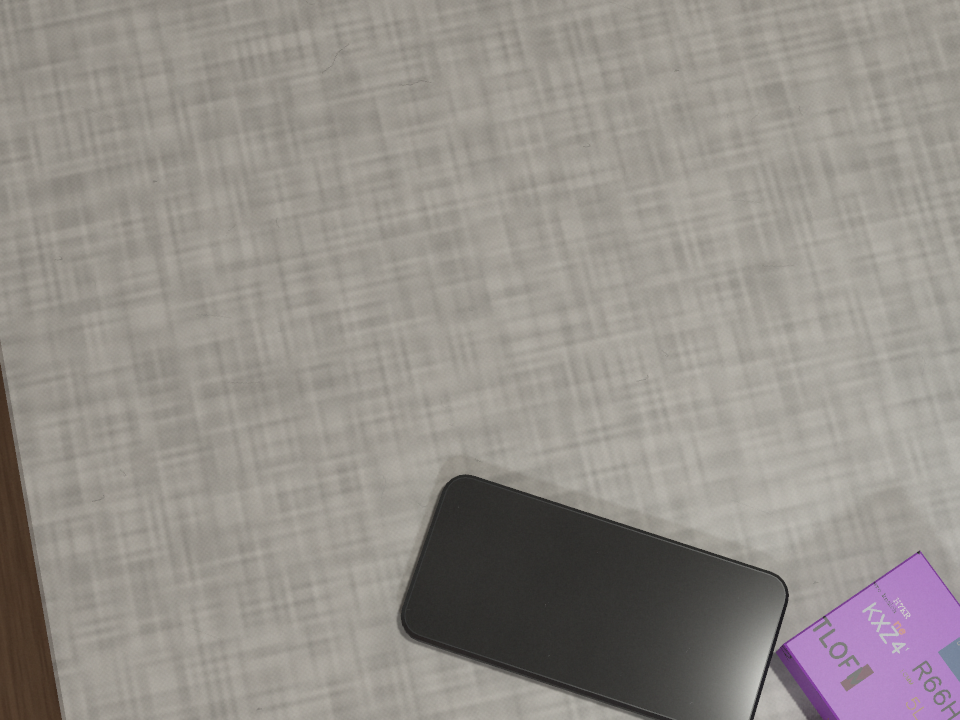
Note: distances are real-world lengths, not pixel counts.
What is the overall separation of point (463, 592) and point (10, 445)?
3.306 feet

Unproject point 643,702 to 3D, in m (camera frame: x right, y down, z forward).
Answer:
(0.066, 0.138, 0.877)

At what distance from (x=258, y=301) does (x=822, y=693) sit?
289 mm

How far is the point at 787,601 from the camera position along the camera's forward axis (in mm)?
890

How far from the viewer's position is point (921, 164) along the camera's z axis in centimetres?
94.9

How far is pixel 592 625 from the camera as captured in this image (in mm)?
886

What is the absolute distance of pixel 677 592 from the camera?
35.02 inches

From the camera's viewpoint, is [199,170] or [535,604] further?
[199,170]

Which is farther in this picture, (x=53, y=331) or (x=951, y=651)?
(x=53, y=331)

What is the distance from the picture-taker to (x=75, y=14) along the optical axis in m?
0.970

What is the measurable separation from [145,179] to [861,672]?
37.0 centimetres

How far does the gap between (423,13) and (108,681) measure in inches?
12.73

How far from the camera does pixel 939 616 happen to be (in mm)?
869

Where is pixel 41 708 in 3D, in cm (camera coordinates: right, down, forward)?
(-35.6, 28.3, 176.0)

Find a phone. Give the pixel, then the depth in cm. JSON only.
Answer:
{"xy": [593, 605], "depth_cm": 88.8}

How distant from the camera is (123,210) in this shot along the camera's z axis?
0.944 meters

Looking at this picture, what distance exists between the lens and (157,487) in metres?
0.911

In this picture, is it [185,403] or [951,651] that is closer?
[951,651]
